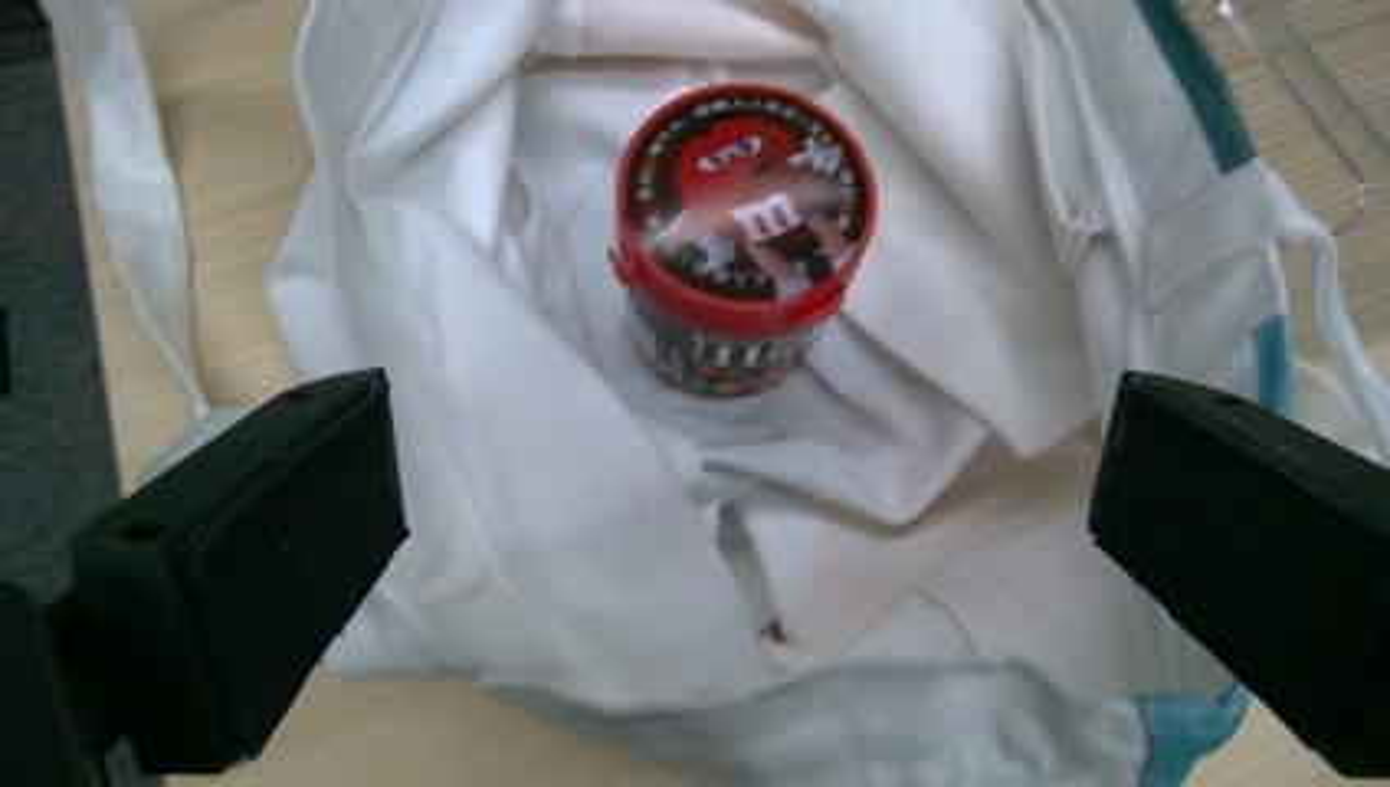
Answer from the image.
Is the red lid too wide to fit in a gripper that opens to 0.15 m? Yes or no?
no

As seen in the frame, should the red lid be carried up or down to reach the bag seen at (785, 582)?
down

